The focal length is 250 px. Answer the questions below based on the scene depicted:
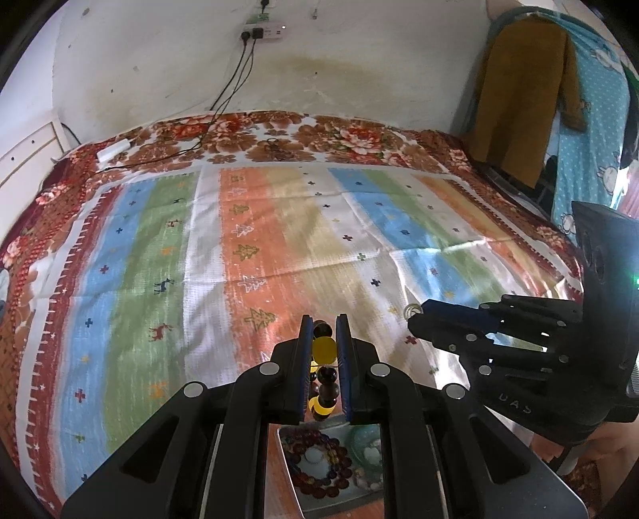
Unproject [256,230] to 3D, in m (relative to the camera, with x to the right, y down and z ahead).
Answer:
(-0.125, -0.063, 0.446)

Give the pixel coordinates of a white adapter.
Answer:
(114, 150)

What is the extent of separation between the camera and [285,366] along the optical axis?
8.2 cm

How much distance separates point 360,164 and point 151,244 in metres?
0.687

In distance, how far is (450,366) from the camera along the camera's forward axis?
28.9cm

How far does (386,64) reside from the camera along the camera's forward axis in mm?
819

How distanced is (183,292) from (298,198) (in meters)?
0.337

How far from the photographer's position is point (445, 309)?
15.6 cm

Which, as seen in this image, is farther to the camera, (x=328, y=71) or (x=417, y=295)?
(x=328, y=71)

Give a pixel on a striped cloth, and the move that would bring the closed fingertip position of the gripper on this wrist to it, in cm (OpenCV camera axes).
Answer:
(280,248), offset (-7.5, -6.2, 29.0)

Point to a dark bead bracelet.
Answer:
[320,463]

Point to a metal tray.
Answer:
(316, 507)

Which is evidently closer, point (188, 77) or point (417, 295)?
point (417, 295)

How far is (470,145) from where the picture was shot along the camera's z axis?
97.5 cm

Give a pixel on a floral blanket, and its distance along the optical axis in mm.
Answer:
(280, 136), 809 mm

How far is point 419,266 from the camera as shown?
439 mm

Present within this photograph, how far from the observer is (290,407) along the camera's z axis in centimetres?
6.5

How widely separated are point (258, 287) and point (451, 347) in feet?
0.932

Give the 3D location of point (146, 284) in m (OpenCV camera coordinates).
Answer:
(-0.273, 0.031, 0.306)

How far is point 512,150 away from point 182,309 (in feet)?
4.279

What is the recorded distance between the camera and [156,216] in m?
0.423

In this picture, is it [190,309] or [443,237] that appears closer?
[190,309]
